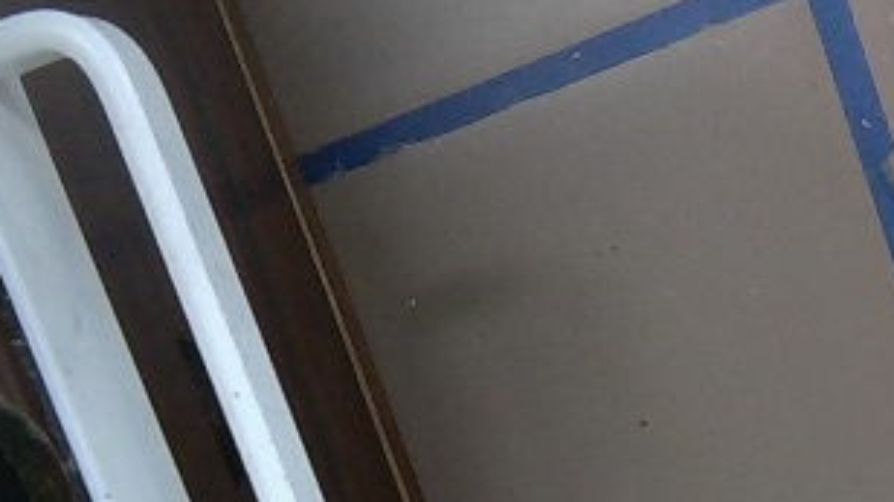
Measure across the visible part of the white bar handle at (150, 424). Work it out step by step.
True size ≈ 3.8 cm
Opposite edges: (75, 455), (275, 375)
Size in pixels = √((275 - 75)² + (455 - 375)²) = 215 px
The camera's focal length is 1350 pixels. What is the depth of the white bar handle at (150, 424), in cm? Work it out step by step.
Distance from the camera = focal length · true size / size in pixels = 1350 · 3.8 / 215 = 23.9 cm
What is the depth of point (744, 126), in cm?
37.5
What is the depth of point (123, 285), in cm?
28.2
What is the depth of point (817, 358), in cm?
38.3
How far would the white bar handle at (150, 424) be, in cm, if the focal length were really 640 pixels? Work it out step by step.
Distance from the camera = focal length · true size / size in pixels = 640 · 3.8 / 215 = 11.3 cm
